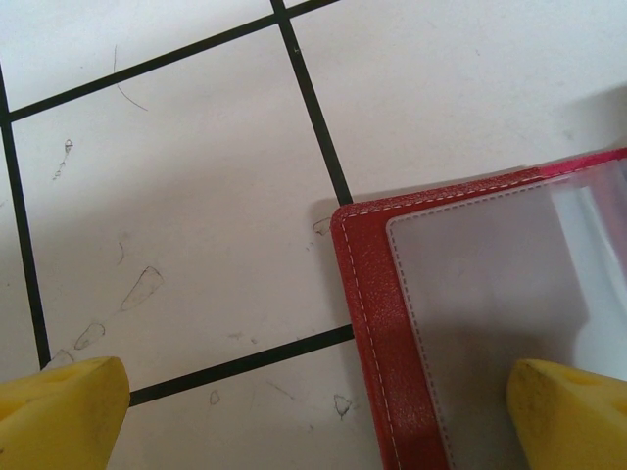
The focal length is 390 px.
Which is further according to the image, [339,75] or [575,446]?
[339,75]

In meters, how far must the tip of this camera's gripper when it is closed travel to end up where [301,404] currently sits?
0.016

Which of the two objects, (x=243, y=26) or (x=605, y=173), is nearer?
(x=605, y=173)

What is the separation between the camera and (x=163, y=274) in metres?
0.115

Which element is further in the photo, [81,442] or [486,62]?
[486,62]

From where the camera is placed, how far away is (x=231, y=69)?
0.123m

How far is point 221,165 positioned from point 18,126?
7.4 cm

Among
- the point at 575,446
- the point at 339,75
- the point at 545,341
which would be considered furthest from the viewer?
the point at 339,75

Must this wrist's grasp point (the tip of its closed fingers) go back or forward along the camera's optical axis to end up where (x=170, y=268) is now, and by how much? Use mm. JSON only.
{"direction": "forward", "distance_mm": 21}

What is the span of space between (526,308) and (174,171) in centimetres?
10.6

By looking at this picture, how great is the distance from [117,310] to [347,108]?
9.1 centimetres

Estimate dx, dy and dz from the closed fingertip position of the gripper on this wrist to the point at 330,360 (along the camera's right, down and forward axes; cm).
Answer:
(0.4, -0.1, 1.1)

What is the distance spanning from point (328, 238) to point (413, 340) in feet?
0.117

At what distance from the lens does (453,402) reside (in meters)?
0.095

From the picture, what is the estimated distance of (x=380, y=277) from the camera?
0.099m

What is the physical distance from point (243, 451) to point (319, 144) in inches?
3.49

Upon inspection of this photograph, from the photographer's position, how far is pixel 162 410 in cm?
10.8

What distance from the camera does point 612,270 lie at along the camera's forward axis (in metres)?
0.097

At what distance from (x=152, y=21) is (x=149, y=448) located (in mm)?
134

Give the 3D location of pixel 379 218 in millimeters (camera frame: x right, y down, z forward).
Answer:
(18, -5, 101)

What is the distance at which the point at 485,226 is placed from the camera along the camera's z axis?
100 millimetres

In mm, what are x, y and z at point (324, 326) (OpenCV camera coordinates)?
(4, 25, 107)

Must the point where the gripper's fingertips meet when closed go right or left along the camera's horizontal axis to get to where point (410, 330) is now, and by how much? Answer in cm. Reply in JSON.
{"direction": "right", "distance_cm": 2.4}

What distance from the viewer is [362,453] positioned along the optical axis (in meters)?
0.100

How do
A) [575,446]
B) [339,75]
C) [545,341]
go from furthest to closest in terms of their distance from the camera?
[339,75] > [545,341] > [575,446]

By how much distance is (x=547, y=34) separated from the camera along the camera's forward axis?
112mm

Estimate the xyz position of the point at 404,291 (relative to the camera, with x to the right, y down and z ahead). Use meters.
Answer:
(0.024, 0.014, 0.099)
